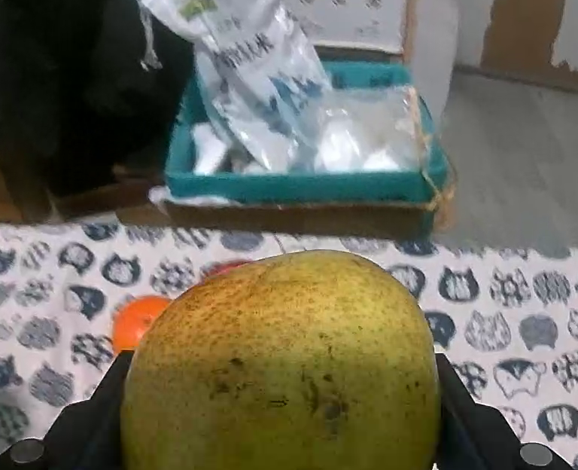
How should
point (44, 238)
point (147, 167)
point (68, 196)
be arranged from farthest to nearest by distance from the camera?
point (147, 167)
point (68, 196)
point (44, 238)

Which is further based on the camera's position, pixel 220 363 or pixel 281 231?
pixel 281 231

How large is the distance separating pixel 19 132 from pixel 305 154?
43.0 cm

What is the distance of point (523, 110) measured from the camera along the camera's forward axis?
139.1cm

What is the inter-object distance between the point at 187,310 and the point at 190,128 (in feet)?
1.931

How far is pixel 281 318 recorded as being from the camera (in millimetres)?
86

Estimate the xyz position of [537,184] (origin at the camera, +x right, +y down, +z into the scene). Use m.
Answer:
(0.671, -0.139, 1.123)

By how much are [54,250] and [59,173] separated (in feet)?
1.807

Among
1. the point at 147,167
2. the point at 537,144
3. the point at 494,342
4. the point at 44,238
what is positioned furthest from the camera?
the point at 537,144

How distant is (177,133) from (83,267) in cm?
25.7

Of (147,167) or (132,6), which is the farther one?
(147,167)

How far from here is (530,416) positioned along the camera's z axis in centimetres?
31.5

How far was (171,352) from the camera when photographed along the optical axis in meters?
0.087

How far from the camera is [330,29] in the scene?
71.6 centimetres

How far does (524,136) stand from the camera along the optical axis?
1.279 m

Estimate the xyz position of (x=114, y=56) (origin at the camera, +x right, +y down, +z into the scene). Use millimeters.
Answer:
(-262, -270, 632)

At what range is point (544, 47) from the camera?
141.3 cm

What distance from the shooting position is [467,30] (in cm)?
143.3

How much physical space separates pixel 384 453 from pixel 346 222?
0.518 m

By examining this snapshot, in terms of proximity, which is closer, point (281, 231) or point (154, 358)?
point (154, 358)

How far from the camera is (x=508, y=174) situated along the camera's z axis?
1.147 m

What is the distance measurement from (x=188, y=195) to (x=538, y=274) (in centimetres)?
40.3

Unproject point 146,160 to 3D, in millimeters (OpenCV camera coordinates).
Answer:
(-300, -157, 941)
